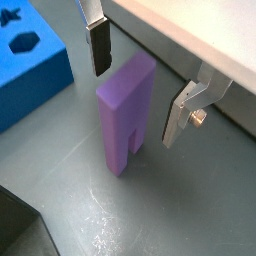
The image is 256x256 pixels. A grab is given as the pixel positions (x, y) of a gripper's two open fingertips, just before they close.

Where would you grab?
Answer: [[87, 116], [164, 104]]

